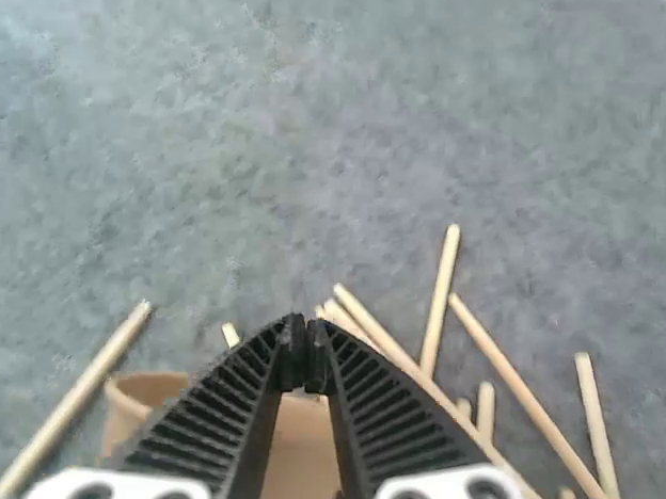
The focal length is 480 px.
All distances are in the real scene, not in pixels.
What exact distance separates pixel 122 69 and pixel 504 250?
0.22m

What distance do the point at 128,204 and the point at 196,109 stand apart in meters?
0.06

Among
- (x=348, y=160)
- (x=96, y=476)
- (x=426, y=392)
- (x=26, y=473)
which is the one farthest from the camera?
(x=348, y=160)

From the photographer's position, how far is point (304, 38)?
267 millimetres

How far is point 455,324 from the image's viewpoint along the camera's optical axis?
206 mm

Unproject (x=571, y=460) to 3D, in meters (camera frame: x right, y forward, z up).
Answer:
(0.089, 0.184, -0.079)

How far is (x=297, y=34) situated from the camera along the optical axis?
26.7 centimetres

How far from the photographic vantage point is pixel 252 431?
0.09 meters

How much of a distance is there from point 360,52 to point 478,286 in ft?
0.47

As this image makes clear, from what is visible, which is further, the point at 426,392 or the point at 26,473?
the point at 26,473

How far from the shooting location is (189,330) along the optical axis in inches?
8.04

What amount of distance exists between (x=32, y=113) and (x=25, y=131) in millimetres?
11

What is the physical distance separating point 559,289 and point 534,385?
0.04m

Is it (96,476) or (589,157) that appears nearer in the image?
(96,476)

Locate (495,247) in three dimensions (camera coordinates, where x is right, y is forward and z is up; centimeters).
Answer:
(7.3, 22.0, 0.1)

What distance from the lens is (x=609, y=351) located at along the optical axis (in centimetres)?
20.2

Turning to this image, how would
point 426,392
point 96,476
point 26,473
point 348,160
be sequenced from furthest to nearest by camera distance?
point 348,160, point 26,473, point 426,392, point 96,476

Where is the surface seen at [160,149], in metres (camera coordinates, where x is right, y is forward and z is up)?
(-0.085, 0.239, 0.049)

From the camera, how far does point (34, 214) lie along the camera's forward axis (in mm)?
225

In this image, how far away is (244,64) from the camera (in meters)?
0.26

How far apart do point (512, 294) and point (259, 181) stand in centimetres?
12.6

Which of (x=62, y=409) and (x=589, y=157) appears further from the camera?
(x=589, y=157)

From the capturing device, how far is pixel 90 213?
0.739 feet
